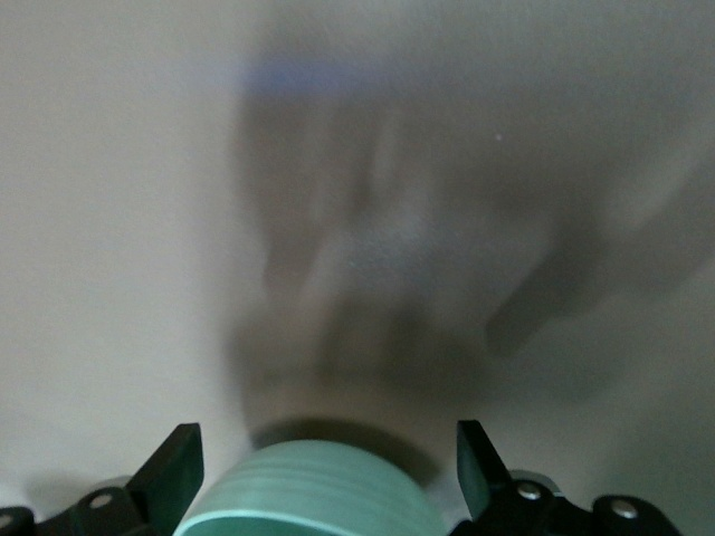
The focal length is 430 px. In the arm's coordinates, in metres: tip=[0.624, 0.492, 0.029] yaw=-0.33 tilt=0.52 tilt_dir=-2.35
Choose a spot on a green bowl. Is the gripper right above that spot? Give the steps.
Green bowl: pixel (296, 488)
Spot straight below the gripper: (350, 370)
Offset right in the picture ≈ -0.011 m
Offset up in the picture ≈ -0.023 m
Picture right, in the arm's axes = (cos(yaw), sin(yaw)) = (cos(-0.33), sin(-0.33)) = (0.946, -0.324)
Picture up, in the arm's axes = (-sin(yaw), cos(yaw)) = (0.324, 0.946)
Move = offset right * picture right + offset up * picture up = -0.011 * (0.946, -0.324) + (-0.023) * (0.324, 0.946) = (-0.018, -0.018) m
New position = tip + move = (0.624, 0.492) + (-0.018, -0.018) = (0.606, 0.474) m
Length of the move = sqrt((-0.018)^2 + (-0.018)^2) = 0.025 m
Lined up (within 0.02 m)? 0.025 >= 0.02, so no
